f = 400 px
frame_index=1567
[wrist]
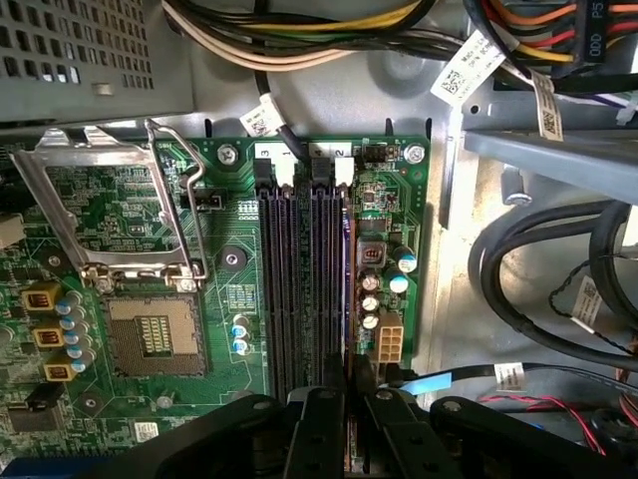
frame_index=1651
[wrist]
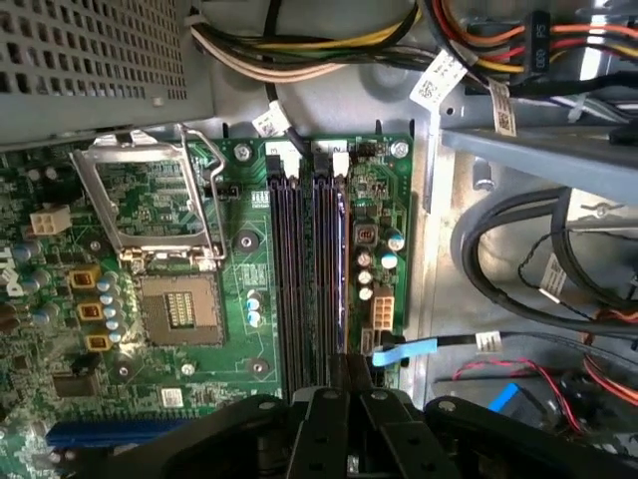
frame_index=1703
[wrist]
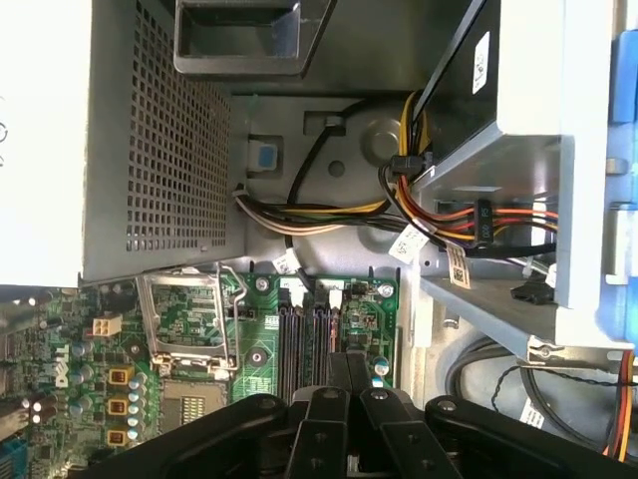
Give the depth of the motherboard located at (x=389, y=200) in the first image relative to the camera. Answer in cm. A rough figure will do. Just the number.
16

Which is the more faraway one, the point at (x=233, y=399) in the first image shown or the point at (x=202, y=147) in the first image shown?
point at (x=233, y=399) in the first image shown

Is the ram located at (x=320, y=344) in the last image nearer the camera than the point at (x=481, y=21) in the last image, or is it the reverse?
point at (x=481, y=21) in the last image

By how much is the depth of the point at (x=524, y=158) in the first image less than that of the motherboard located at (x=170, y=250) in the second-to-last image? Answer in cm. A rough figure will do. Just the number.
8

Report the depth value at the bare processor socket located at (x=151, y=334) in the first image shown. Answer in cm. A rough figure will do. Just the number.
18

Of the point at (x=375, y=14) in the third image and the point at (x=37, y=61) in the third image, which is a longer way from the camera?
point at (x=375, y=14) in the third image

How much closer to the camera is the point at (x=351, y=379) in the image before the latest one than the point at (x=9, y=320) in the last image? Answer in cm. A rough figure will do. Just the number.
10

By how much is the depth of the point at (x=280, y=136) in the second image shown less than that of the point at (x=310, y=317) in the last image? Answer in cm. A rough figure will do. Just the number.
5

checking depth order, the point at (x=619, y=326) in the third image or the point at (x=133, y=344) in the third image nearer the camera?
point at (x=619, y=326) in the third image

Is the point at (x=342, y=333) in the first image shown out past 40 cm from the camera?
no

